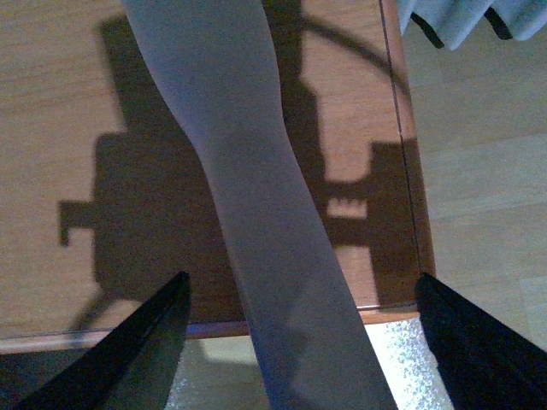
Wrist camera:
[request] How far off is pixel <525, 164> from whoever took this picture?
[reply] Roughly 25.1 in from the viewpoint.
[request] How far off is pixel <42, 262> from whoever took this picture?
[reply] Roughly 5.9 in from the viewpoint.
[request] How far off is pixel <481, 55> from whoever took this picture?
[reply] Roughly 26.0 in from the viewpoint.
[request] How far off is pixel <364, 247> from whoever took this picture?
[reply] Roughly 5.6 in from the viewpoint.
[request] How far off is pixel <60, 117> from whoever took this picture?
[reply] Roughly 5.9 in from the viewpoint.
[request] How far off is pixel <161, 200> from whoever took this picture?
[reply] Roughly 5.6 in from the viewpoint.
